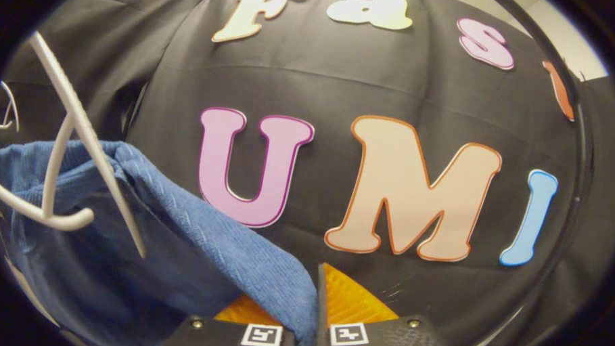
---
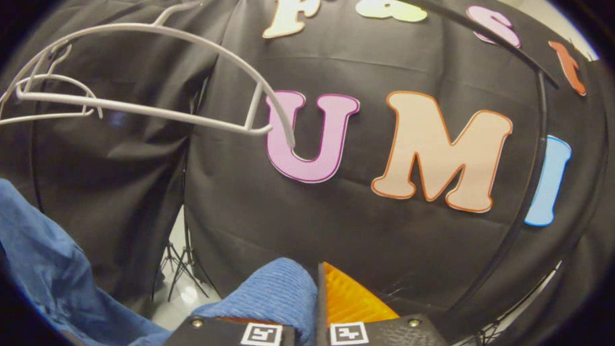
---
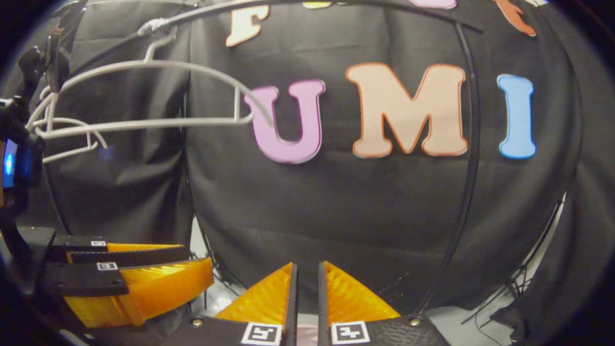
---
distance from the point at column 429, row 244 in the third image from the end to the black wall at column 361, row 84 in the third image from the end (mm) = 407
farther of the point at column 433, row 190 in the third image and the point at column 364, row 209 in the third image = point at column 364, row 209 in the third image
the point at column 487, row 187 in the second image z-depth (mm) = 399
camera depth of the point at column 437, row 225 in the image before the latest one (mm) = 461
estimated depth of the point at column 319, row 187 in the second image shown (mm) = 581
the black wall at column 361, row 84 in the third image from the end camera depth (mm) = 418
